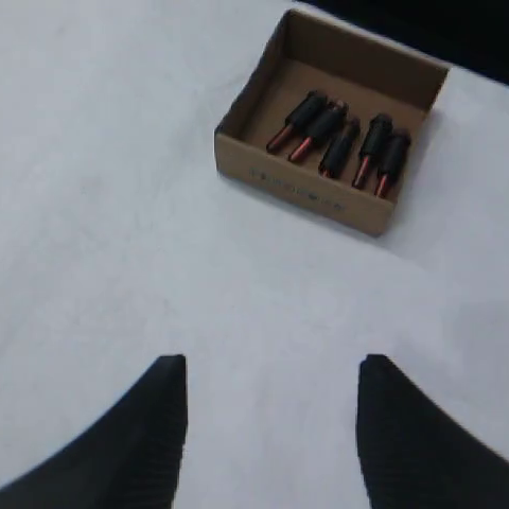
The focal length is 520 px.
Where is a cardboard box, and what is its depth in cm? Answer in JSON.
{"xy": [298, 195], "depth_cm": 41.5}
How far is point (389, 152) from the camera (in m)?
0.434
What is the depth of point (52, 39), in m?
0.484
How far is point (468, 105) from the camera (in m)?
0.479
